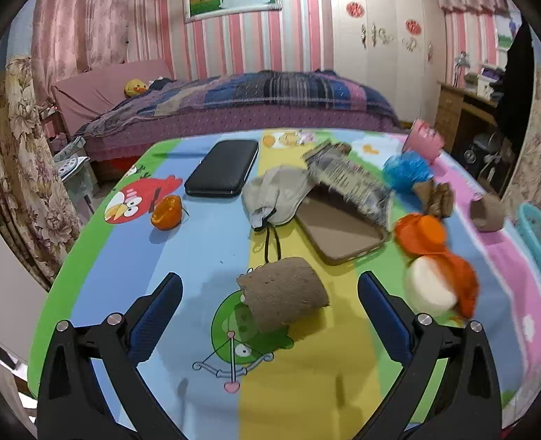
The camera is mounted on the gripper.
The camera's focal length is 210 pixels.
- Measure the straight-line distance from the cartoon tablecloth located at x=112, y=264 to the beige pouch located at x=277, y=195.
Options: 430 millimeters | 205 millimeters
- 205 millimeters
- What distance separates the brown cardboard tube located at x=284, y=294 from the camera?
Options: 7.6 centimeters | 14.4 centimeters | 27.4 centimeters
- 14.4 centimeters
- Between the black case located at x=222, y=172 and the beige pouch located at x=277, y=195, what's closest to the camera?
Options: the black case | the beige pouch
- the beige pouch
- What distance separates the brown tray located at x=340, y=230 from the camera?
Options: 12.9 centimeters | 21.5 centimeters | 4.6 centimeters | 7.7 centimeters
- 21.5 centimeters
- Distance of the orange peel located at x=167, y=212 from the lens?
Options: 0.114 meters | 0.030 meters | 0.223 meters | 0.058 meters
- 0.223 meters
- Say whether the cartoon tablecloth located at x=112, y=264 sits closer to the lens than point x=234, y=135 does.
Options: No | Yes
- Yes
